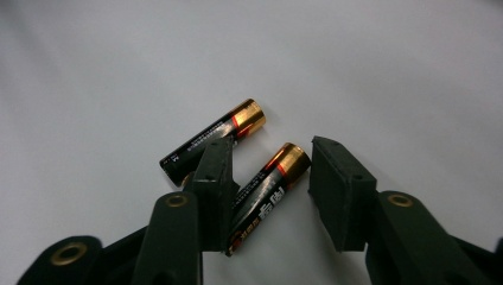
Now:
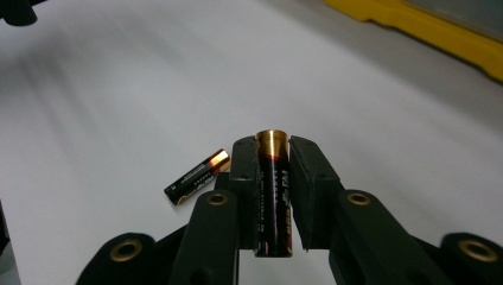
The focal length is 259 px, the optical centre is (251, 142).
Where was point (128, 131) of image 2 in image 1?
[105, 77]
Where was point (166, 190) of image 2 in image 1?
[163, 162]
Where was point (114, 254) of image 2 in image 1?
on the gripper
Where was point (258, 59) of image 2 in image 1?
out of view
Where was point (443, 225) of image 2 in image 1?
out of view
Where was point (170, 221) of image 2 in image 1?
hidden
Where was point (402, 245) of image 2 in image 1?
on the gripper
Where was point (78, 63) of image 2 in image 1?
out of view
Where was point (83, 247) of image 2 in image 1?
[32, 252]
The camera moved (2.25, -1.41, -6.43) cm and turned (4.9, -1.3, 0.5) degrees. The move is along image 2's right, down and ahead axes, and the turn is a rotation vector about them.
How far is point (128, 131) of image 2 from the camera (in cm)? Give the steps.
Same point in image 1: (105, 77)
Lens distortion: small
Without the rotation = (105, 77) rotated by (-4.9, 1.3, -0.5) degrees = (115, 102)
Disparity in y = 102 − 131 = -29 px
Pixels from centre = 102 − 142 = -40 px
Depth = (focal length × move down − pixels from centre × move ahead) ÷ disparity = (259 × (-1.41) − (-40) × (-6.43)) ÷ (-29) = (-365.19 − 257.2) ÷ (-29) = -622.39 ÷ (-29) = 21.5 cm
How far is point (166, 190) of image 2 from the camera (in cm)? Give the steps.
Same point in image 1: (163, 162)
Lens distortion: small
Without the rotation = (163, 162) rotated by (-4.9, 1.3, -0.5) degrees = (169, 185)
Disparity in y = 185 − 190 = -5 px, too small to triangulate
Depth by eye ≈ 16.9 cm
